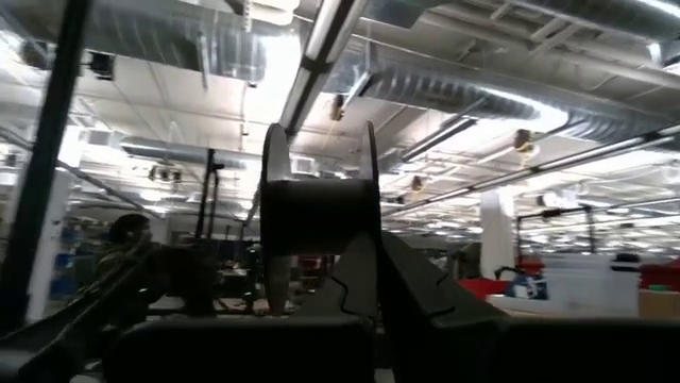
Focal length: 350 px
| line length the spot at (x=607, y=115) to the reel at pixel (x=318, y=213) | 409 cm. |
| camera depth of the reel at pixel (x=318, y=213) | 12 cm. |
| estimated depth of the spot at (x=550, y=88) | 314 cm. |
| larger camera distance the spot at (x=123, y=97) or the spot at (x=556, y=127) | The spot at (x=123, y=97). |
| estimated depth of the spot at (x=477, y=262) | 390 cm. |
| which farther the spot at (x=607, y=115) vs the spot at (x=442, y=132) | The spot at (x=442, y=132). |
| lens-to-spot at (x=580, y=97) distance | 321 cm. |
